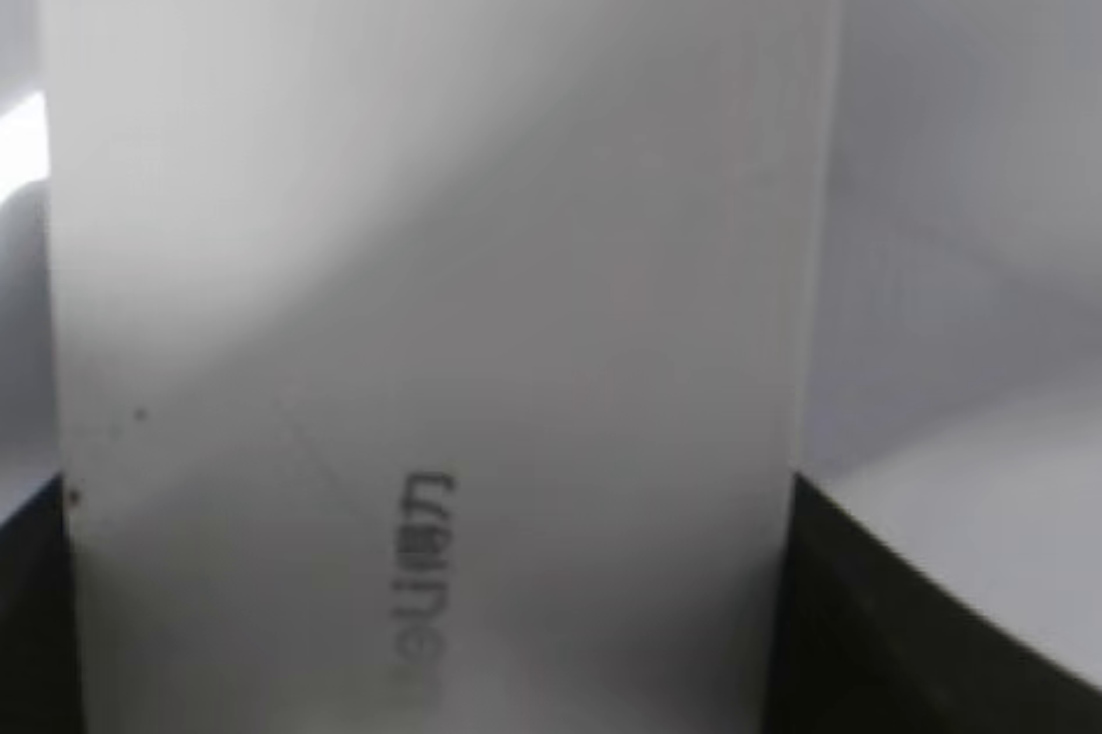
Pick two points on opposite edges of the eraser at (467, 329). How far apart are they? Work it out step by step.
Real span ≈ 6.1 cm
Endpoints: (54, 329), (805, 329)
Span in pixels = 805 − 54 = 751 px
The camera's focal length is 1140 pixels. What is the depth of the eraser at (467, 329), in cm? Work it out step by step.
Depth = focal length × real span ÷ span in pixels = 1140 × 6.1 ÷ 751 = 9.3 cm
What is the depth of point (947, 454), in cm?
15.0
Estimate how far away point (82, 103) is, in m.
0.087
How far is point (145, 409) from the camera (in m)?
0.093
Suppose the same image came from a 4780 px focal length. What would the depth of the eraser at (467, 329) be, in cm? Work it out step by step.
Depth = focal length × real span ÷ span in pixels = 4780 × 6.1 ÷ 751 = 38.8 cm
